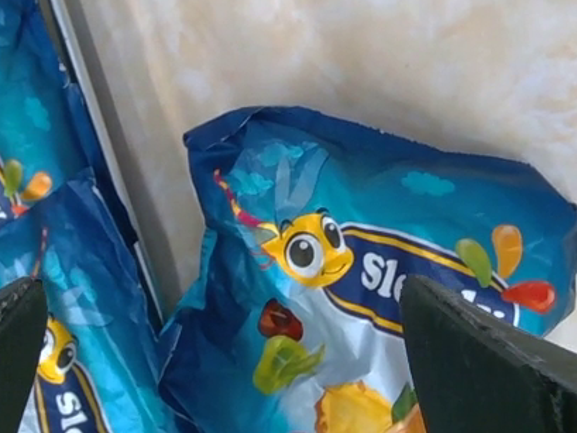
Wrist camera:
Input: quick check: pixel x=247, y=255 or pixel x=81, y=17 closer to cam?
Output: pixel x=247, y=255
Input: If I drew a straight line from pixel x=165, y=250 to pixel x=81, y=17, how long would it be? In mm, please. Digits only.
Output: 154
Input: How far from pixel x=243, y=243 is pixel x=318, y=141? In mm, please. Digits only.
Output: 59
Input: Which sits further from the lens, pixel x=165, y=250 or pixel x=230, y=141?
Output: pixel x=165, y=250
Input: For this image, determine the depth of pixel x=502, y=109. In mm, please. Digits only.
Output: 283
Input: please estimate depth for pixel x=243, y=243
In mm, please. Digits only.
Output: 283
Input: Is it more than 120 mm from the camera to pixel x=318, y=141? Reply YES or NO.
Output: YES
Input: If you stretched a string from pixel x=247, y=255 straight to pixel x=230, y=141, how long would it be? In mm, please. Digits only.
Output: 57
